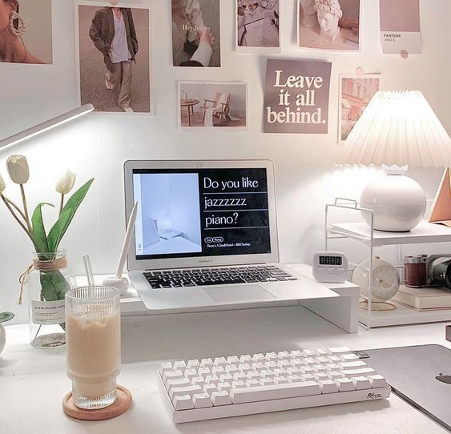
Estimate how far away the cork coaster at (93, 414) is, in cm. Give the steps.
Opposite edges: (62, 409), (132, 399)
Real size ~ 11.1 cm
Size in pixels = sqrt((132 - 62)**2 + (409 - 399)**2) = 71 px
Focal length ~ 610 px
Depth = focal length * real size / size in pixels = 610 * 11.1 / 71 = 95.4 cm
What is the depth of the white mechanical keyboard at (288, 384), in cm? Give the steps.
Opposite edges: (163, 393), (375, 370)
Real size ~ 35.3 cm
Size in pixels = sqrt((375 - 163)**2 + (393 - 370)**2) = 213 px
Depth = focal length * real size / size in pixels = 610 * 35.3 / 213 = 101.1 cm
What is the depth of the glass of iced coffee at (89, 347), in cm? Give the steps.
Opposite edges: (92, 285), (95, 409)
Real size ~ 19.9 cm
Size in pixels = sqrt((95 - 92)**2 + (409 - 285)**2) = 124 px
Depth = focal length * real size / size in pixels = 610 * 19.9 / 124 = 97.9 cm
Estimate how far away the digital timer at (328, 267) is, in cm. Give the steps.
Opposite edges: (312, 267), (348, 267)
Real size ~ 8.4 cm
Size in pixels = 348 - 312 = 36 px
Depth = focal length * real size / size in pixels = 610 * 8.4 / 36 = 142.3 cm
